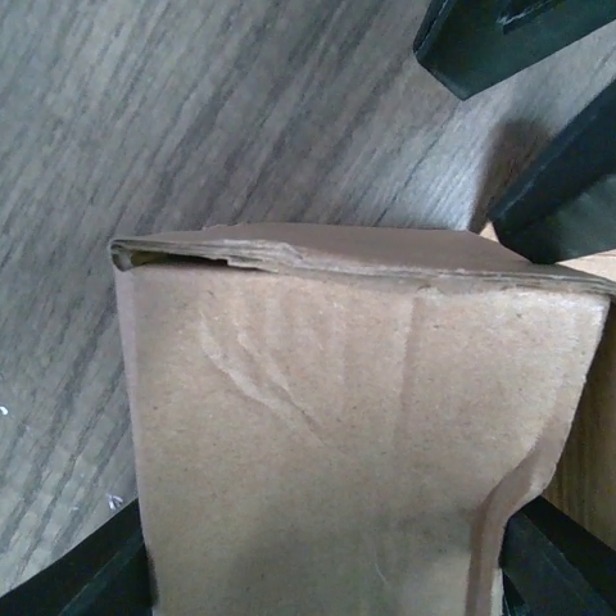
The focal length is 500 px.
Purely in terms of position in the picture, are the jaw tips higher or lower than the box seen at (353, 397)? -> Lower.
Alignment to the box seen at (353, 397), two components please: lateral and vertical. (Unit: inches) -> 0.1 inches right; 1.3 inches up.
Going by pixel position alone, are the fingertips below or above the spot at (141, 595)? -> Above.
